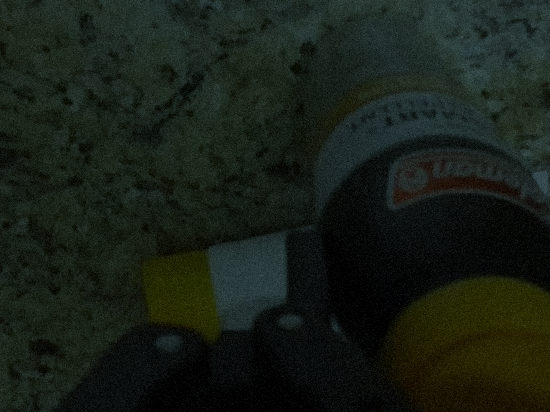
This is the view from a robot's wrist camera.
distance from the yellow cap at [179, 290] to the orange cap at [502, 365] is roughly 194mm
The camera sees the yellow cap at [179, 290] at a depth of 297mm.
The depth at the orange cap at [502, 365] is 116mm.
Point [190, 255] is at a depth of 302mm.
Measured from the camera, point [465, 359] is 118mm away.
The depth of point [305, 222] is 317mm.
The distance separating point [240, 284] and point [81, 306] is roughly 77mm.
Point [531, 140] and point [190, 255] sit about 140mm from each other.
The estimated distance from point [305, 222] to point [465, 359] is 200mm.
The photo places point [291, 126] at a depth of 300mm.
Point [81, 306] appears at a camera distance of 332mm.
